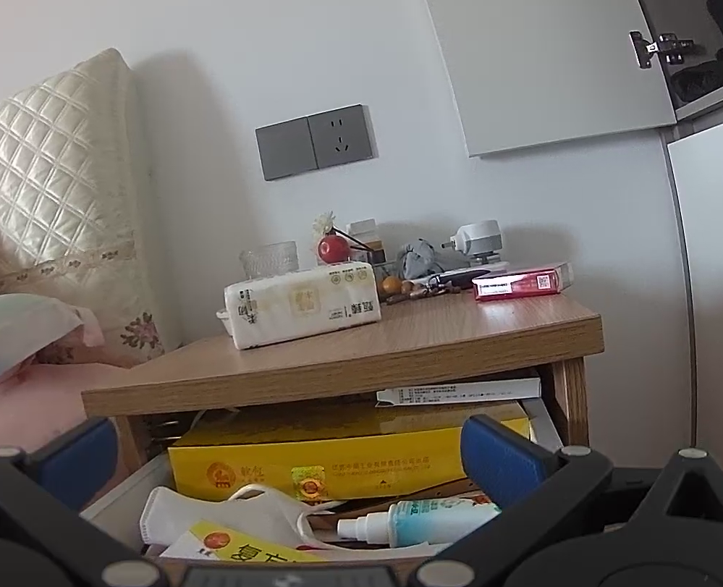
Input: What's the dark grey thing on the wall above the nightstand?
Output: A wall socket panel
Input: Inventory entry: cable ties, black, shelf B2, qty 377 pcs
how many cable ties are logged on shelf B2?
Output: The entry lists 377 pcs.
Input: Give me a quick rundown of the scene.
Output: A wooden nightstand stands beside a bed against a white wall, with its drawer pulled open. The top holds a tissue pack and assorted small items, and the drawer is full of boxes and other bits. Parts of a gripper show at the bottom corners.
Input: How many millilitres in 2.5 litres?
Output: 2.5 litres is 2500 millilitres.
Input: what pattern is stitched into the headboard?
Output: It has a quilted diamond pattern.
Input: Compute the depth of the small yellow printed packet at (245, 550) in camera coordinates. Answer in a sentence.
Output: The small yellow printed packet at (245, 550) sits about 0.266 metres away.
